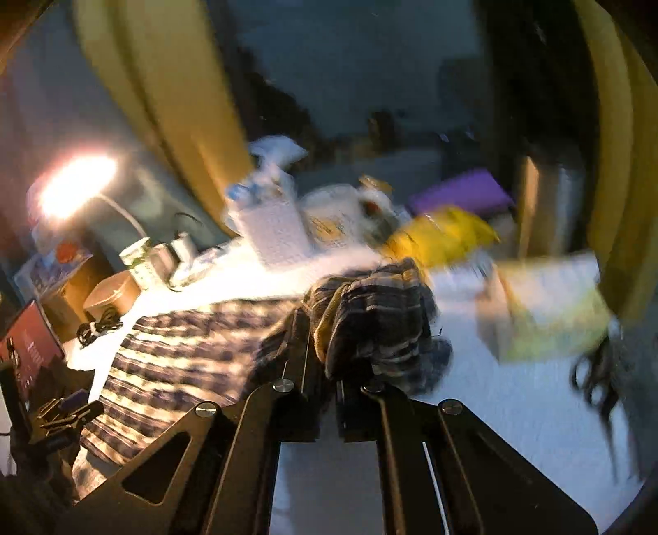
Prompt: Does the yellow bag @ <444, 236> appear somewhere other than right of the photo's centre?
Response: no

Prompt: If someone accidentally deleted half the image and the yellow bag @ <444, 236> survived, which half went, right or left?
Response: left

